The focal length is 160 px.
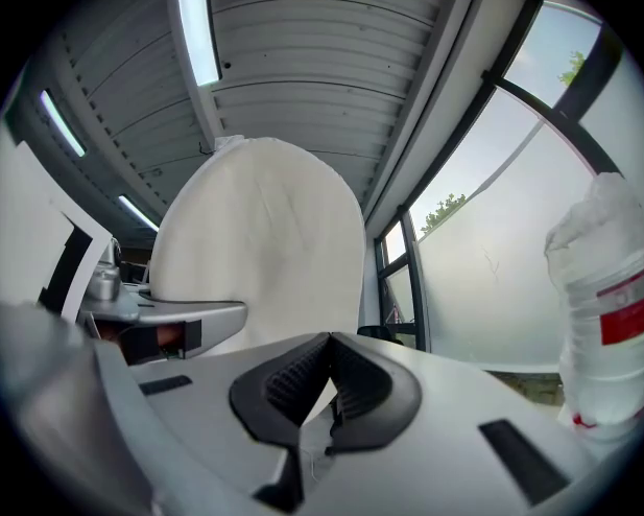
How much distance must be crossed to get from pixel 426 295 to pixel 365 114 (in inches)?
68.60

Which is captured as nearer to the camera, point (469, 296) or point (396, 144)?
point (469, 296)

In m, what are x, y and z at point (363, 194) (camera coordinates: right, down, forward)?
(0.553, -0.847, 1.983)

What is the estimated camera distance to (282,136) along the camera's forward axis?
1300 mm

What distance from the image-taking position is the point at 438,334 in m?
1.088

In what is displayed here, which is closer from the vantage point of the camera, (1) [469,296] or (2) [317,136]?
(1) [469,296]

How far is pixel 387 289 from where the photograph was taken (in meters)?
2.135

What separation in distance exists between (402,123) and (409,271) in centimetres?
138.0

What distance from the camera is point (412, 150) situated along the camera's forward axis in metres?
1.072

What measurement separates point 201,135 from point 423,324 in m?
2.906

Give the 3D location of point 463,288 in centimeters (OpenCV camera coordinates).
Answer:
(103.7, 22.7, 90.0)

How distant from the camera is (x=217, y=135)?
1.111m

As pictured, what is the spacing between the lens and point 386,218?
1.996m

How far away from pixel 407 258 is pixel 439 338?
853mm

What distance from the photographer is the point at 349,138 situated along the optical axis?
4.239 feet

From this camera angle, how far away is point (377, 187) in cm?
162.9

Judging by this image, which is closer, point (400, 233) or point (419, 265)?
point (419, 265)

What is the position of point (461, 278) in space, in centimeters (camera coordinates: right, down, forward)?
(103.7, 15.2, 92.8)

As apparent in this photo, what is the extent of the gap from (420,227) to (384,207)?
0.518 meters

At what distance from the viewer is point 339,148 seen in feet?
4.616

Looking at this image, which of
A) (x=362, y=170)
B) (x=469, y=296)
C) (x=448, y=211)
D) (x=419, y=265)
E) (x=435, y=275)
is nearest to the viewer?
(x=469, y=296)

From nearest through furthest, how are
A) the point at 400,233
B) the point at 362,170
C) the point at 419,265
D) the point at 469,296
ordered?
1. the point at 469,296
2. the point at 419,265
3. the point at 362,170
4. the point at 400,233

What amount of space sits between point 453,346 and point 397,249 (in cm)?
136.8
